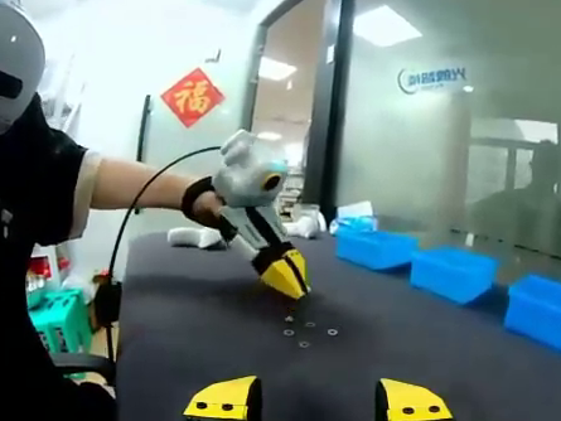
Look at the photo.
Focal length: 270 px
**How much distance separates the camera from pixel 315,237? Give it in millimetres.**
767 millimeters

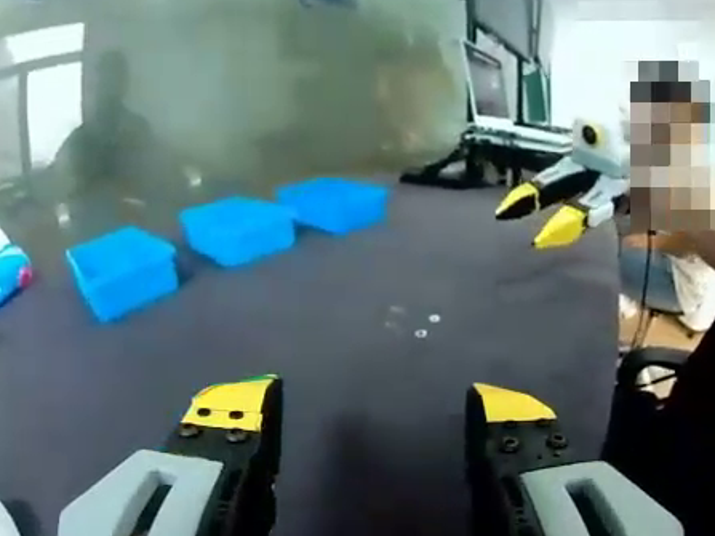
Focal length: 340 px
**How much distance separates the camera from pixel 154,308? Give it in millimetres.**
322 millimeters

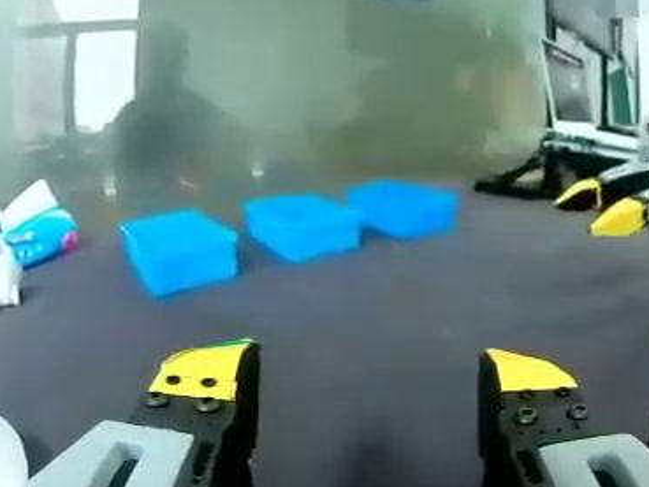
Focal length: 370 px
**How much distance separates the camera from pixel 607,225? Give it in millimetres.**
257 millimeters

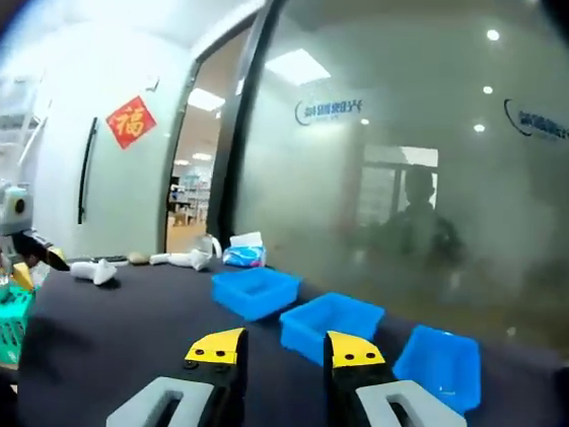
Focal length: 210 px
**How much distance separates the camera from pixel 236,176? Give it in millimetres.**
883 millimeters

